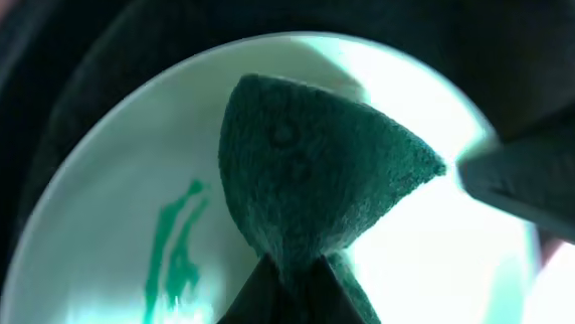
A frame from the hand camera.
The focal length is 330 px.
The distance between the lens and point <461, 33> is 15.4 centimeters.
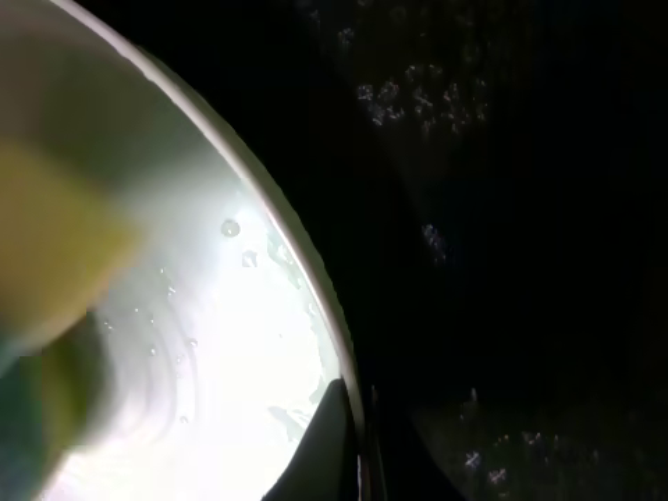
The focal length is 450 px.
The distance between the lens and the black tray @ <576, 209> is 7.8 centimeters.
